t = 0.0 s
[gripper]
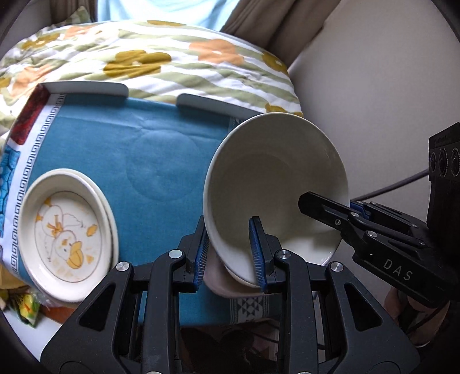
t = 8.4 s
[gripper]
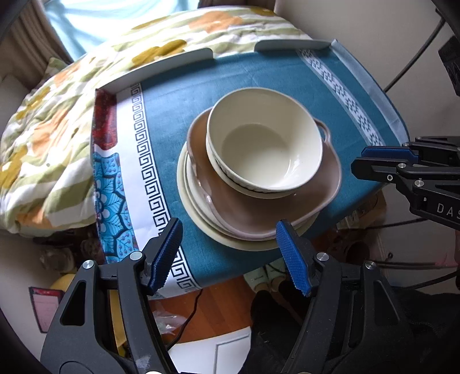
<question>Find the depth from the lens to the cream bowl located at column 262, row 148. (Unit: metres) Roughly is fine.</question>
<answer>I'd estimate 0.20m.</answer>
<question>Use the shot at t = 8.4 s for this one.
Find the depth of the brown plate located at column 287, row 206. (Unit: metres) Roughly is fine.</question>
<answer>Its depth is about 0.17m.</answer>
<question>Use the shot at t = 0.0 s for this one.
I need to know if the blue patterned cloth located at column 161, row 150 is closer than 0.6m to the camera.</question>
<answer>Yes.</answer>
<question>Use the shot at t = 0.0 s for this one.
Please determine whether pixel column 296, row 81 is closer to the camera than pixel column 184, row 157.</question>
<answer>No.</answer>
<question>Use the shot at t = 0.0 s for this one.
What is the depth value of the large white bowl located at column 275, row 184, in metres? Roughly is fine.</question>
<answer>Its depth is about 0.14m.</answer>
